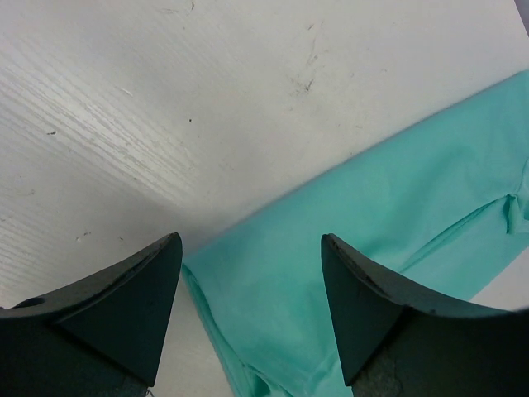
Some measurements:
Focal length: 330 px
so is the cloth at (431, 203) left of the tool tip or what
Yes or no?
No

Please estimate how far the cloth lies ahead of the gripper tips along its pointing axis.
121mm

